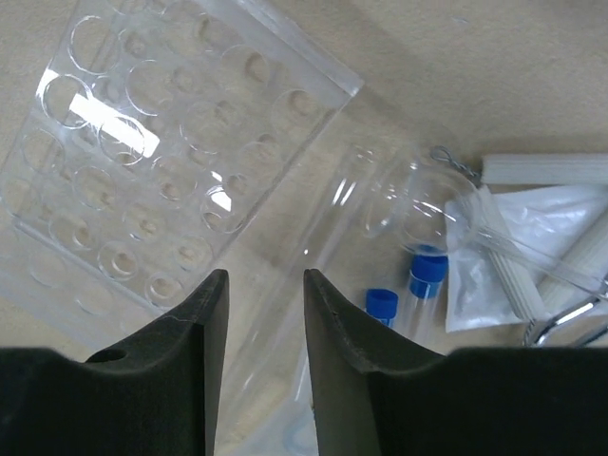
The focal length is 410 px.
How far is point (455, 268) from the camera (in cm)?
16.5
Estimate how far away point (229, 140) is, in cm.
15.5
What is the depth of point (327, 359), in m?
0.09
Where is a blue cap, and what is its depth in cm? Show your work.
Location: (381, 298)
Endpoints: (366, 304), (397, 304)
Span in pixels = 397 - 366 = 31 px
Actual span ≈ 1.3 cm
Depth = focal length × actual span / span in pixels = 410 × 1.3 / 31 = 17.2 cm
